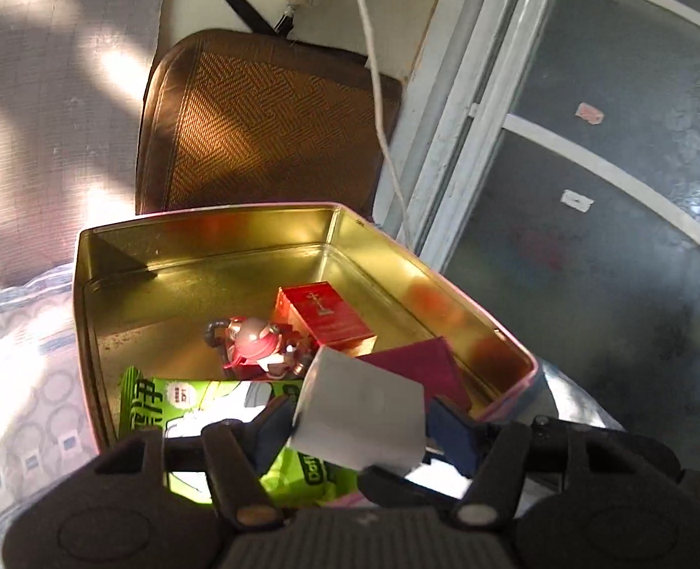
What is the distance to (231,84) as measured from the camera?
314 mm

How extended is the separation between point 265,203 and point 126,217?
0.506 feet

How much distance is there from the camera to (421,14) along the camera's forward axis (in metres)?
0.450

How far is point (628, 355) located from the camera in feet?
1.295

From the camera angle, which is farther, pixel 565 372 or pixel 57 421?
pixel 565 372

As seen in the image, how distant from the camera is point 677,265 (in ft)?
1.076

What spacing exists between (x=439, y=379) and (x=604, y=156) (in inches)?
14.25

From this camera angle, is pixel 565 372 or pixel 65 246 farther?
pixel 565 372

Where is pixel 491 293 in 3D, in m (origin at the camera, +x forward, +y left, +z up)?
(0.538, -0.214, -0.012)

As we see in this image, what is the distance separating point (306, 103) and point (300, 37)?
0.083 metres

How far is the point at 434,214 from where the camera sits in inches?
22.48

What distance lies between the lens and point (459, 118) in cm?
52.0

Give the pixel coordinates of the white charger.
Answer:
[361,414]

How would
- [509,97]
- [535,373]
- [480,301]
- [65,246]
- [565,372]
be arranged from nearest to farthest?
[535,373] < [65,246] < [509,97] < [565,372] < [480,301]

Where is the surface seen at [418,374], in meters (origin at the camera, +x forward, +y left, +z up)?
(0.264, -0.050, -0.065)

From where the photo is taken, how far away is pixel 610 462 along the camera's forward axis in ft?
0.214

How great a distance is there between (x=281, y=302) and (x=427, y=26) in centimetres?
47.7

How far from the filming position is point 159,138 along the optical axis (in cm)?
30.0
